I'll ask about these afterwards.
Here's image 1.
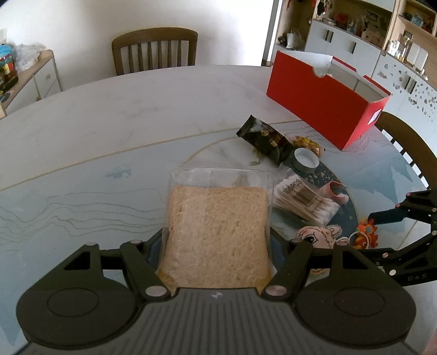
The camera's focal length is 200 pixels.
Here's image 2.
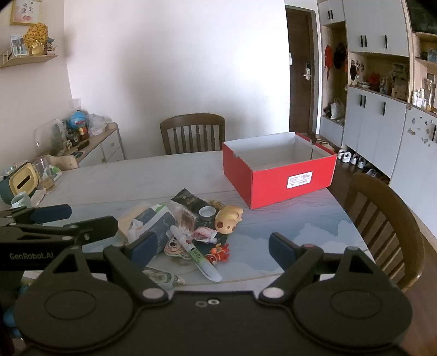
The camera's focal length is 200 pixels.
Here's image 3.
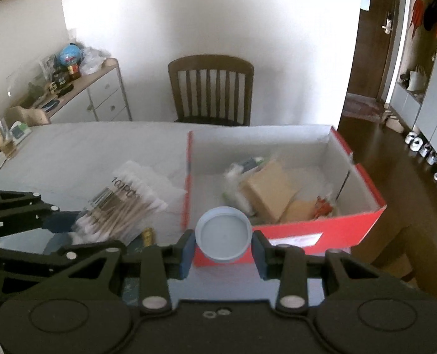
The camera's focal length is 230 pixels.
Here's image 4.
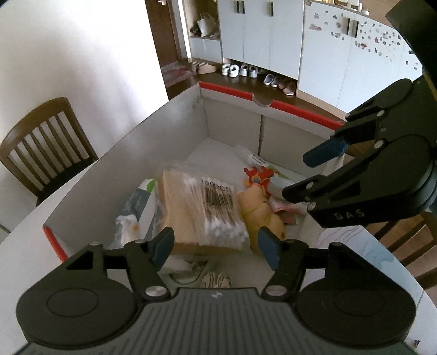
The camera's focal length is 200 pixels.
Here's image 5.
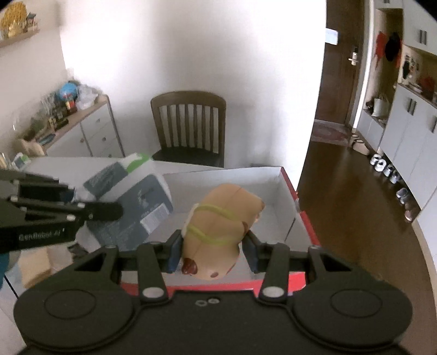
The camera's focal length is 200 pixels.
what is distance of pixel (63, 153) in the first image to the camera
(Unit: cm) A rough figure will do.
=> The distance from the camera to pixel (63, 153) in the first image is 25 cm.
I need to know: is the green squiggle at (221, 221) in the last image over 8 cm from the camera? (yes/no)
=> Yes.
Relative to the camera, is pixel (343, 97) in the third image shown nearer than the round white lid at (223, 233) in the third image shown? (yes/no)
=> No.
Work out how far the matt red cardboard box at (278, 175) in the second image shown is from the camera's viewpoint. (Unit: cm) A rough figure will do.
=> The distance between the lens and the matt red cardboard box at (278, 175) in the second image shown is 46 cm.
